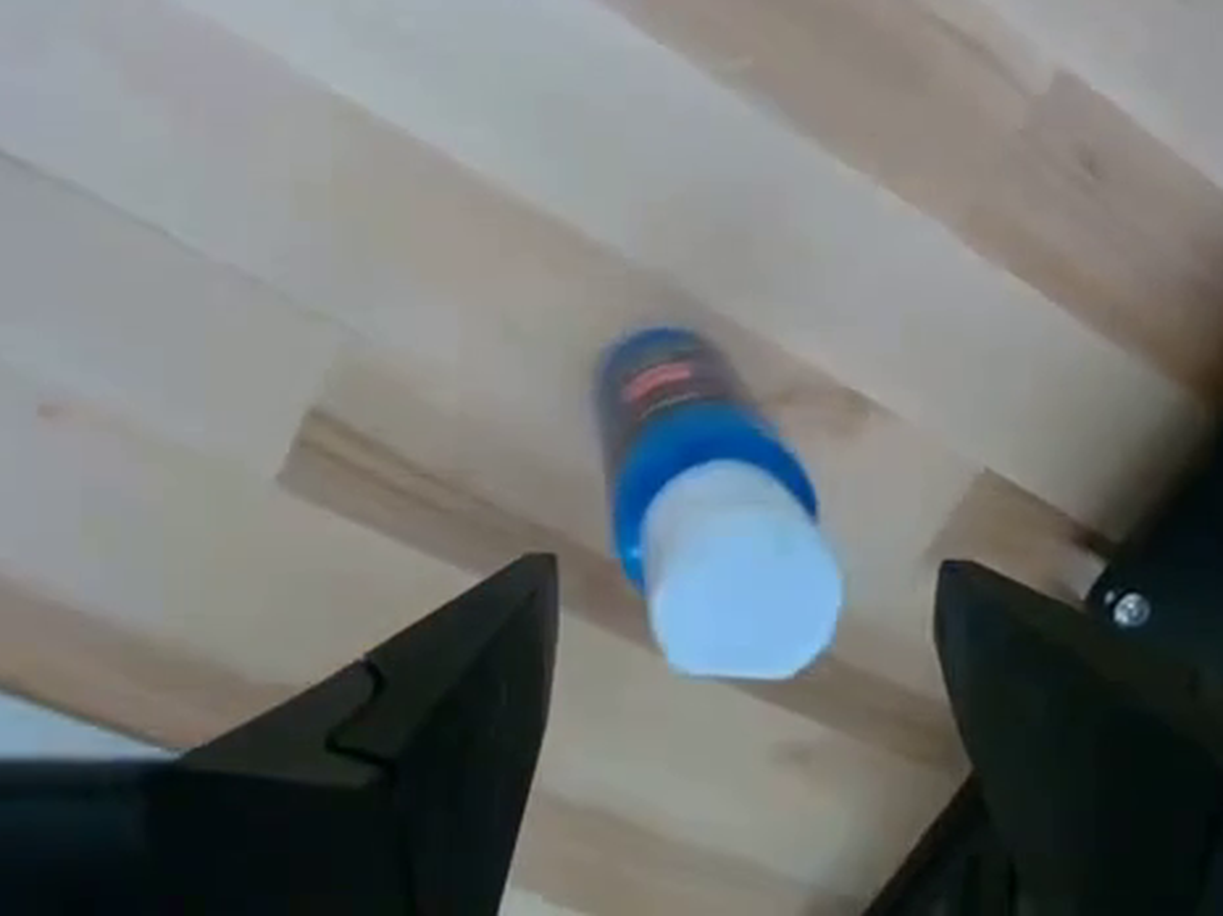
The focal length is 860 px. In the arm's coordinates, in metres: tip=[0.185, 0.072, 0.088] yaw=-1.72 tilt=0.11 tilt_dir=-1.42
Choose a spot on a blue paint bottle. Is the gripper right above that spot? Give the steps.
Blue paint bottle: at (708, 506)
Going straight down, the gripper lands at: (745, 574)
Gap right in the picture ~ -0.004 m
Gap up in the picture ~ 0.006 m
Picture right, in the arm's axes = (cos(yaw), sin(yaw)) = (cos(-1.72), sin(-1.72)) = (-0.149, -0.989)
Picture up, in the arm's axes = (-sin(yaw), cos(yaw)) = (0.989, -0.149)
Move = gap right * picture right + gap up * picture up = -0.004 * (-0.149, -0.989) + 0.006 * (0.989, -0.149) = (0.007, 0.003) m
Goal = tip + move = (0.185, 0.072) + (0.007, 0.003) = (0.192, 0.075) m
Distance to move = sqrt(0.007**2 + 0.003**2) = 0.008 m
Lined up (within 0.02 m)? 0.008 < 0.02, so yes
